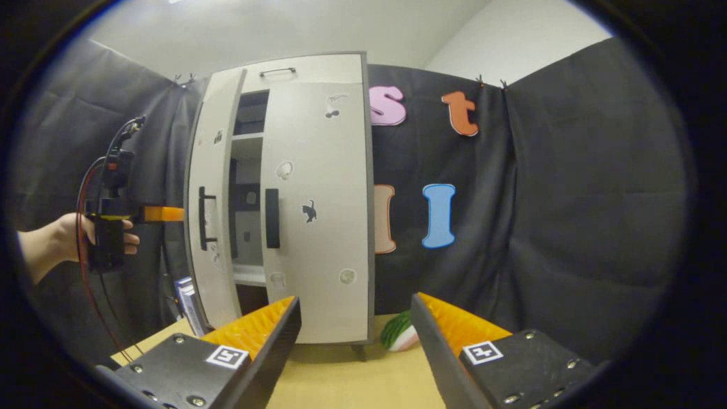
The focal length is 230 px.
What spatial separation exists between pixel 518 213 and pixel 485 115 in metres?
0.59

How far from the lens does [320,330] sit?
1.645ft

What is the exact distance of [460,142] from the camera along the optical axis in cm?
95.0

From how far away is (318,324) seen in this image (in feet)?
1.65

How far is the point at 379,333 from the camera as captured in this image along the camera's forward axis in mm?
797

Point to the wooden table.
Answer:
(352, 396)

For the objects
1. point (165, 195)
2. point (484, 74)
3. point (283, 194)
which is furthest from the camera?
point (484, 74)

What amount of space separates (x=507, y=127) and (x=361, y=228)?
1031 mm

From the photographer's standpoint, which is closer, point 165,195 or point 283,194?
point 283,194

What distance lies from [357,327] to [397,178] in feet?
2.17

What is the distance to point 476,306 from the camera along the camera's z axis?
1.00m

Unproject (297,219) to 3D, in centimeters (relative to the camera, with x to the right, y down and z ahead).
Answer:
(-15.5, 4.1, 50.5)

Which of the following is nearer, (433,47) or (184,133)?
(184,133)

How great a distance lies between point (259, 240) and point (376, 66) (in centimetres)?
106.5

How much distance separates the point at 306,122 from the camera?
519 millimetres

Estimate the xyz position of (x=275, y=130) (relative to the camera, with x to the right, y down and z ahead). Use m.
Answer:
(-0.221, -0.214, 0.508)

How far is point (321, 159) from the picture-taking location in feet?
1.70

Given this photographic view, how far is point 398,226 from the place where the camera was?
93.5cm
